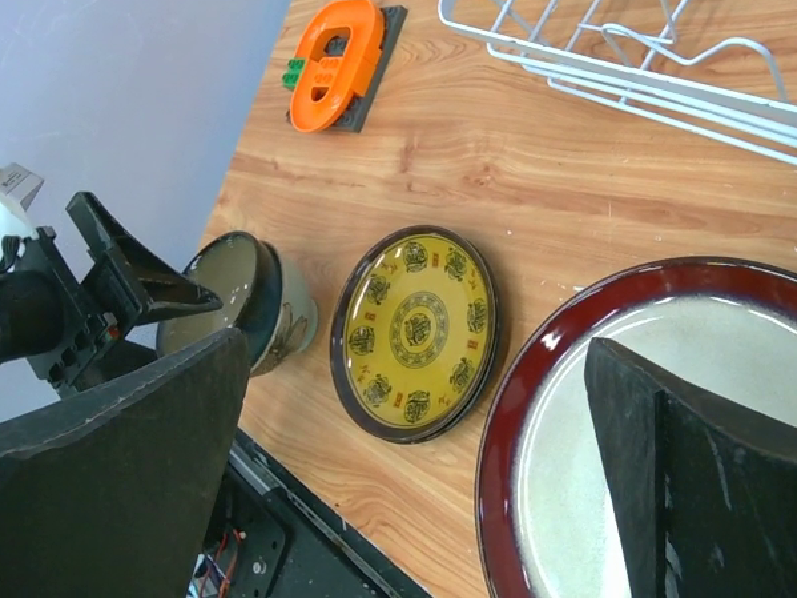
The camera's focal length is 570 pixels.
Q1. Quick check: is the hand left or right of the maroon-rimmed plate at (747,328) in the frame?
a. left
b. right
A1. a

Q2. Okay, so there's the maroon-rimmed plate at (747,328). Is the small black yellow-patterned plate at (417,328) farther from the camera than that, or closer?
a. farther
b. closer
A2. a

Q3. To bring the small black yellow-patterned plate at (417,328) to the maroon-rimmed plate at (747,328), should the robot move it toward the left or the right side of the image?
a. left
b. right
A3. b

